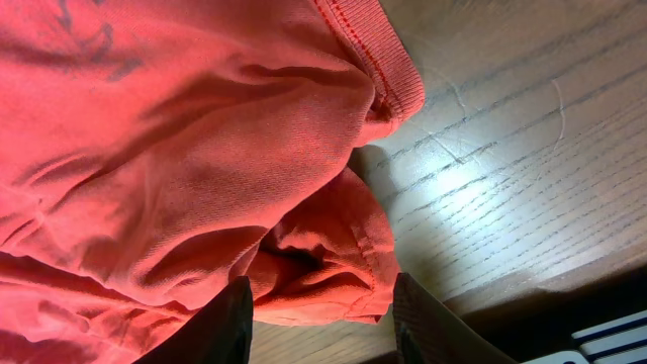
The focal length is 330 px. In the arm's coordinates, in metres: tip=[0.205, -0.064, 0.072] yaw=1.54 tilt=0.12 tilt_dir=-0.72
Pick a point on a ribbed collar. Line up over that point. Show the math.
Ribbed collar: at (389, 71)
Where the gripper would land: (332, 181)
Gap right in the picture: about 0.024 m
Gap up in the picture: about 0.049 m
Picture right, in the arm's axes = (cos(yaw), sin(yaw)) = (cos(1.54), sin(1.54)) = (0.031, 1.000)
Picture up, in the arm's axes = (-sin(yaw), cos(yaw)) = (-1.000, 0.031)
Move = gap right * picture right + gap up * picture up = 0.024 * (0.031, 1.000) + 0.049 * (-1.000, 0.031) = (-0.048, 0.026) m
New position = tip + move = (0.205, -0.064) + (-0.048, 0.026) = (0.157, -0.038) m
Length of the move = sqrt((-0.048)^2 + 0.026^2) = 0.055 m
Lined up to begin with (within 0.02 m)? 0.055 >= 0.02, so no
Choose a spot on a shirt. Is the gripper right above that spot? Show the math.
Shirt: at (183, 152)
Where the gripper would land: (332, 181)
Gap right in the picture: about -0.064 m
Gap up in the picture: about 0.017 m
Picture right, in the arm's axes = (cos(yaw), sin(yaw)) = (cos(1.54), sin(1.54)) = (0.031, 1.000)
Picture up, in the arm's axes = (-sin(yaw), cos(yaw)) = (-1.000, 0.031)
Move = gap right * picture right + gap up * picture up = -0.064 * (0.031, 1.000) + 0.017 * (-1.000, 0.031) = (-0.019, -0.063) m
New position = tip + move = (0.205, -0.064) + (-0.019, -0.063) = (0.186, -0.127) m
Length of the move = sqrt((-0.019)^2 + (-0.063)^2) = 0.066 m
Lined up (within 0.02 m)? 0.066 >= 0.02, so no
